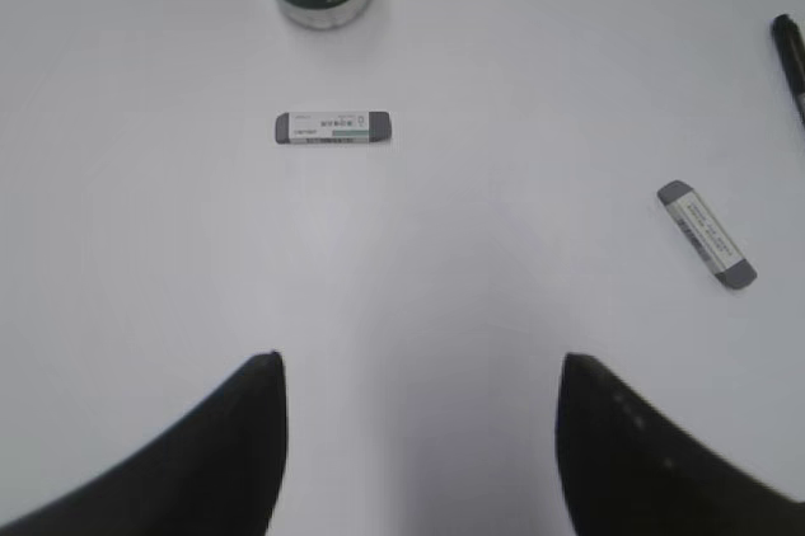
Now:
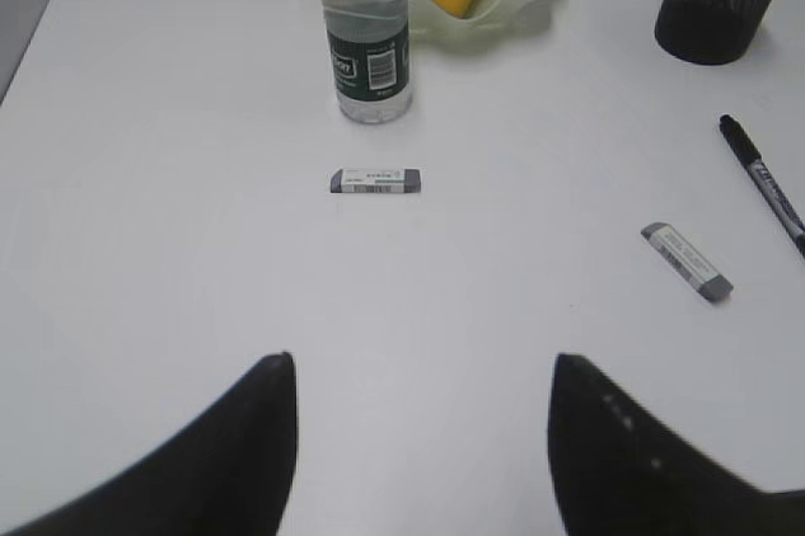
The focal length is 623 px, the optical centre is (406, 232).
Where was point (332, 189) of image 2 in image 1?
[278, 140]
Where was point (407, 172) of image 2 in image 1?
[373, 116]
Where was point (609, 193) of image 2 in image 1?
[625, 138]
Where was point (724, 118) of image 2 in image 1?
[779, 20]
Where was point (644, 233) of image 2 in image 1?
[661, 196]
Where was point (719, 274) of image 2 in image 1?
[743, 259]
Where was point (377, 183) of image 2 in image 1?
[335, 135]
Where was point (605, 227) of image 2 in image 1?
[616, 190]
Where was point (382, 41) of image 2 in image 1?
out of view
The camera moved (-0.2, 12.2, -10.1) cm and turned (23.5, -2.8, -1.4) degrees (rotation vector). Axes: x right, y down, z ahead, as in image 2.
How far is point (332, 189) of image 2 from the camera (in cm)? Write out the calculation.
Same point in image 1: (278, 140)
Lens distortion: small
Corrected for the turn = (278, 140) rotated by (-23.5, 2.8, 1.4) degrees = (306, 397)
Shift in y = 397 - 189 = 208 px
Pixels from centre = 397 - 232 = 165 px
Depth = (focal length * move down - pixels from centre * move ahead) / shift = (623 * 12.2 - 165 * (-10.1)) / 208 = (7600.6 - (-1666.5)) / 208 = 9267.1 / 208 = 44.6 cm
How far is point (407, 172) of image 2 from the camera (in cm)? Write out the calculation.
Same point in image 1: (373, 116)
Lens distortion: small
Corrected for the turn = (373, 116) rotated by (-23.5, 2.8, 1.4) degrees = (403, 375)
Shift in y = 375 - 172 = 203 px
Pixels from centre = 375 - 232 = 143 px
Depth = (focal length * move down - pixels from centre * move ahead) / shift = (623 * 12.2 - 143 * (-10.1)) / 203 = (7600.6 - (-1444.3)) / 203 = 9044.9 / 203 = 44.6 cm
